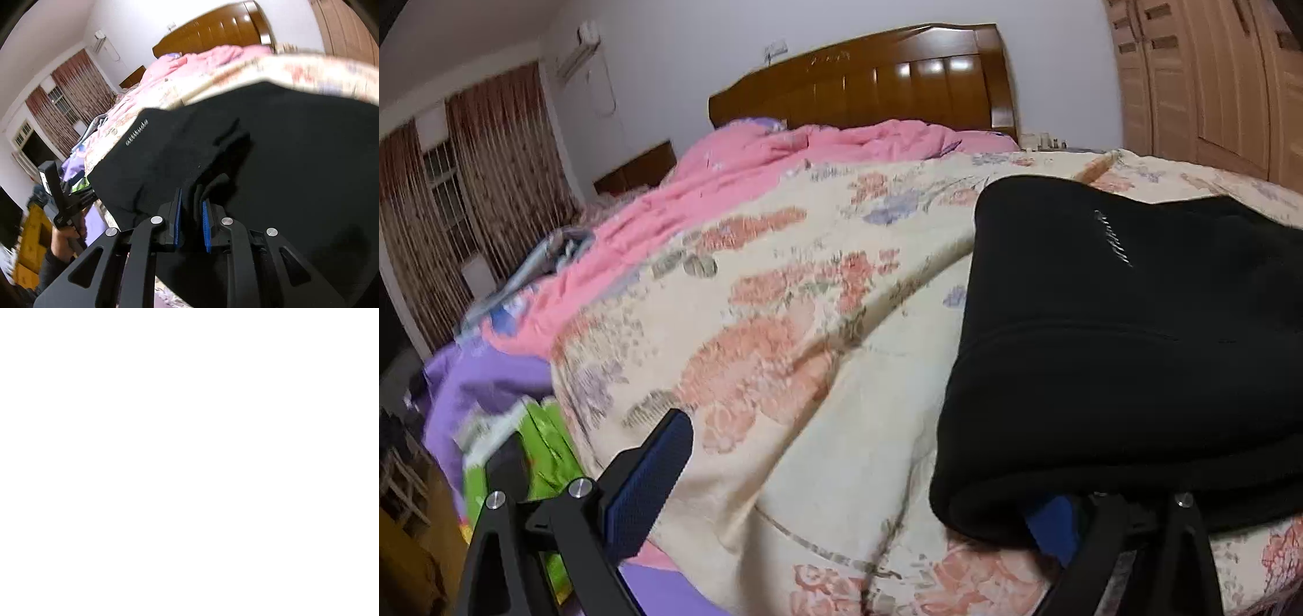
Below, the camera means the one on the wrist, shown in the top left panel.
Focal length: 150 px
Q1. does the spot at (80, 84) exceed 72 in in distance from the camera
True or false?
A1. True.

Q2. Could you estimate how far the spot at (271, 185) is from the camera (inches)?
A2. 4.4

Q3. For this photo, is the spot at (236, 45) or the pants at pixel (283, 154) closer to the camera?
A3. pants at pixel (283, 154)

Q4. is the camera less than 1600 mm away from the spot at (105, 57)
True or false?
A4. False.

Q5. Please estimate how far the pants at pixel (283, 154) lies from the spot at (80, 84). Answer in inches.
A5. 188.7

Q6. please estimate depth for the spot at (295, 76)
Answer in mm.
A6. 216

